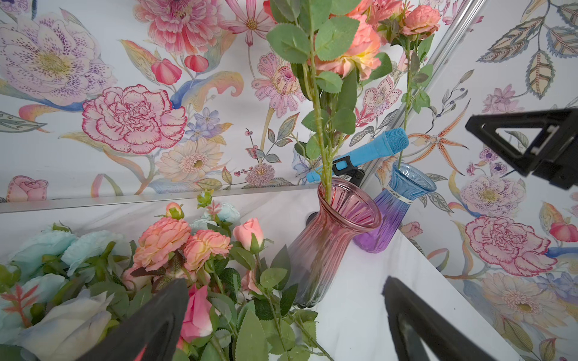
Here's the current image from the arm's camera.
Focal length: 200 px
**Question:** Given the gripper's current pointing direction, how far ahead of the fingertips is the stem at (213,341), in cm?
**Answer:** 7

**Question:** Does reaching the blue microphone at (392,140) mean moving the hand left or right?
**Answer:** right

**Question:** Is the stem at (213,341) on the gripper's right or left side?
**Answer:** left

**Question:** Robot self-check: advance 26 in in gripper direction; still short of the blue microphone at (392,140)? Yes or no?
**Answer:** no

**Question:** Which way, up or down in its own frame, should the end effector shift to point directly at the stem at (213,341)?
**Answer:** down

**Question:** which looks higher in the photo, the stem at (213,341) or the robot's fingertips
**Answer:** the robot's fingertips

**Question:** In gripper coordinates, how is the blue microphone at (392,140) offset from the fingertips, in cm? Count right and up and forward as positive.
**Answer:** (20, -3, 31)

